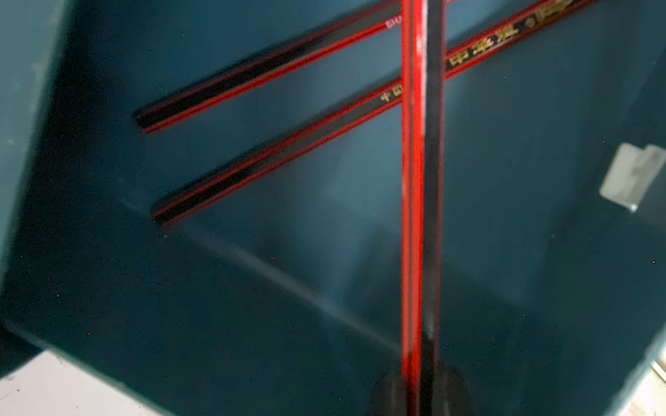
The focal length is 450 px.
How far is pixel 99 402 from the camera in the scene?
44.7 centimetres

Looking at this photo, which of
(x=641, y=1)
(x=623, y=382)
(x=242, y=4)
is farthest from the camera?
(x=242, y=4)

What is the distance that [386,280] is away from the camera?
0.154 metres

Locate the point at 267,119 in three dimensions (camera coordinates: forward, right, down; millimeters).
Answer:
(149, -20, -27)

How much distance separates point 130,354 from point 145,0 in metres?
0.096

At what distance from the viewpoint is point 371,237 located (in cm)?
15.1

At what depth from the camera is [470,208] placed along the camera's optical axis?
0.138 metres

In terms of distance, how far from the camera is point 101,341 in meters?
0.124

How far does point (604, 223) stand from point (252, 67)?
0.357 ft

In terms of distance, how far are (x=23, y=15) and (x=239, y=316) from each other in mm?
94

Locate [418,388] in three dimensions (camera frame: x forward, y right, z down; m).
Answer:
(0.088, 0.017, 0.031)

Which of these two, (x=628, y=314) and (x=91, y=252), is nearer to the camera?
(x=628, y=314)

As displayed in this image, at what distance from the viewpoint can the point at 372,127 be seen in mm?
138

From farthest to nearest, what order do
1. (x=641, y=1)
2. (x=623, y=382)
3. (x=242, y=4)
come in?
(x=242, y=4) > (x=641, y=1) > (x=623, y=382)

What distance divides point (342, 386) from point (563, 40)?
4.53 inches

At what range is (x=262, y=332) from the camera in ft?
0.488

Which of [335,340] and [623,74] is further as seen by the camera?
[335,340]

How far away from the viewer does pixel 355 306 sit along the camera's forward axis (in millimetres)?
160

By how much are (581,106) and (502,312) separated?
0.067m

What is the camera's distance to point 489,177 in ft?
0.435

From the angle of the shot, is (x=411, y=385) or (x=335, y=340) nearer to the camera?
(x=411, y=385)

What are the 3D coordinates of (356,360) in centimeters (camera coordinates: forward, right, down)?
(15.4, 0.9, 4.5)
